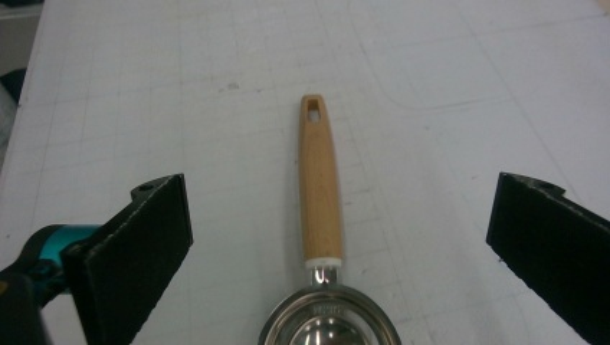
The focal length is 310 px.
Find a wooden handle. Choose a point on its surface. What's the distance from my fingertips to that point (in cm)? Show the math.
Where the fingertips would meet: pixel (329, 190), depth ≈ 11.2 cm
Wooden handle: pixel (321, 207), depth ≈ 17.9 cm
Ahead = object depth − fingertip depth = 17.9 − 11.2 = 6.7 cm
Right of the fingertips ≈ 0.1 cm
Down from the fingertips ≈ 1.4 cm
Distance = √(ahead² + right² + down²) = √(6.7² + 0.1² + 1.4²) = 6.8 cm
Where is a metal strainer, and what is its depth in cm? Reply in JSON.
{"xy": [328, 314], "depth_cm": 16.3}
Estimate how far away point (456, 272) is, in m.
0.180
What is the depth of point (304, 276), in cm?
17.9
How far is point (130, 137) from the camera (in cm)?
22.3
